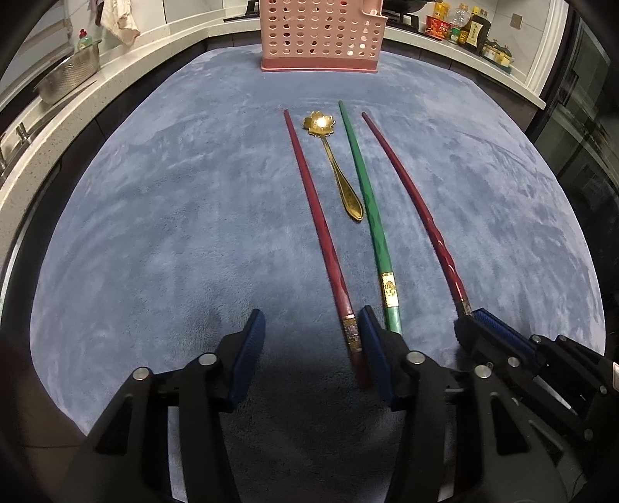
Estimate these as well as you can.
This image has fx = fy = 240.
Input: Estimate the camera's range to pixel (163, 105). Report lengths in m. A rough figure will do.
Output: about 0.24 m
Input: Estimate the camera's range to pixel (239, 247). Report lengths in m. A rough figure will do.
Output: about 0.14 m
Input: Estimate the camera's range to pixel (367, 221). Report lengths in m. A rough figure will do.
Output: about 0.15 m
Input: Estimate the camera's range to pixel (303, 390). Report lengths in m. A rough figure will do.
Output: about 0.10 m
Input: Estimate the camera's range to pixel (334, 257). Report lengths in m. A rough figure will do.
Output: about 0.14 m
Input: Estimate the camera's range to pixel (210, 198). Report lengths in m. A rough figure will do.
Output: about 0.16 m
